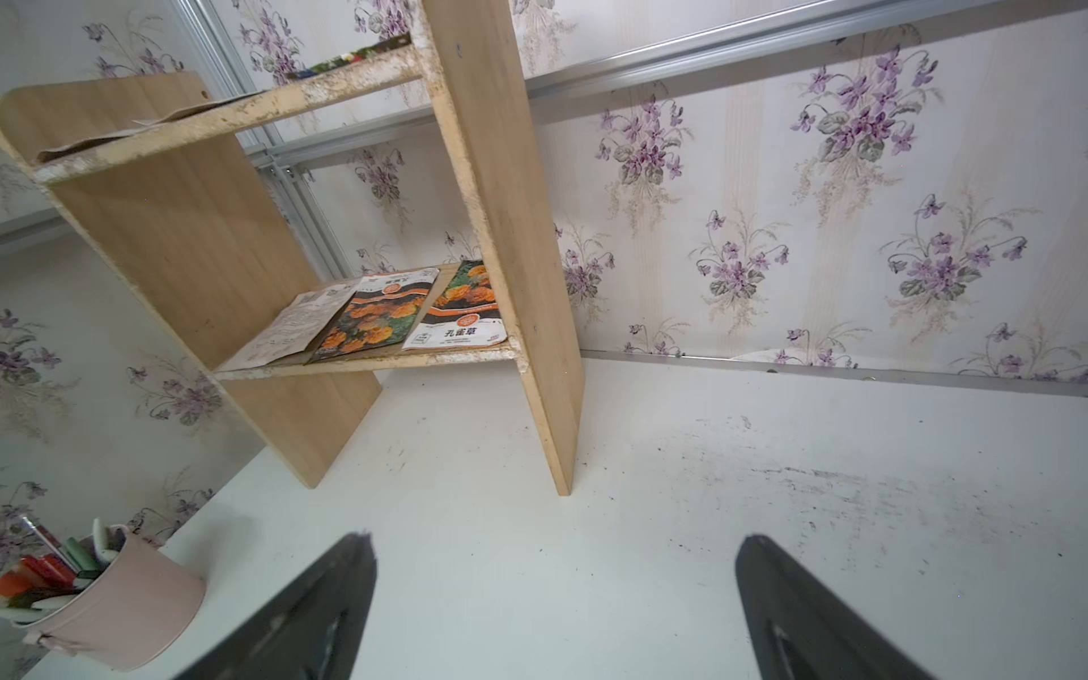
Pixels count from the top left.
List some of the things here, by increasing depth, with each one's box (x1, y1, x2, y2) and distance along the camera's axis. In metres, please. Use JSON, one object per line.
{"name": "wooden shelf", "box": [32, 44, 422, 185], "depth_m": 0.233}
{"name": "white pen", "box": [92, 517, 118, 569], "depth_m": 0.380}
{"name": "pink bucket", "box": [15, 527, 205, 671], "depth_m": 0.405}
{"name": "white paper sheet", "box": [218, 280, 360, 371], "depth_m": 0.465}

